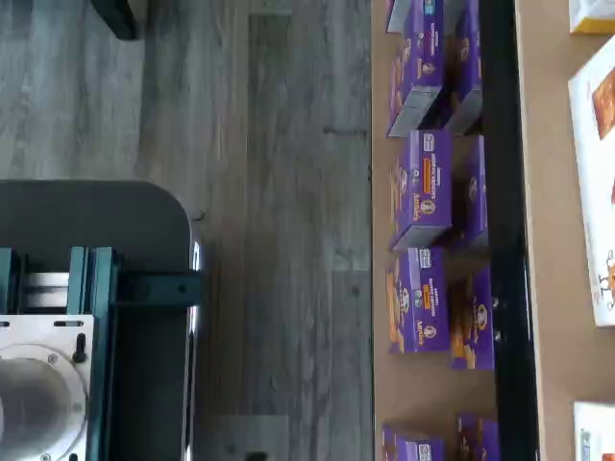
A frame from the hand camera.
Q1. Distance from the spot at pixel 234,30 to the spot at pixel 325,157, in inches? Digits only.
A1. 12.1

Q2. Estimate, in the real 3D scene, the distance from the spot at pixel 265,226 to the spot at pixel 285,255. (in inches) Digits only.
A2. 2.6

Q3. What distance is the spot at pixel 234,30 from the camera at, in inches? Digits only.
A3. 44.0

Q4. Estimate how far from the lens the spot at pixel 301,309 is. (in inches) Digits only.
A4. 40.0

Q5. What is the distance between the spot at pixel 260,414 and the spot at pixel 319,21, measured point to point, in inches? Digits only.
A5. 29.0

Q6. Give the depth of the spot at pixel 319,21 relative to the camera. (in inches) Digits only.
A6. 44.3

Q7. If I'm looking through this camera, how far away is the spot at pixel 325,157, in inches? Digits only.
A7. 42.1

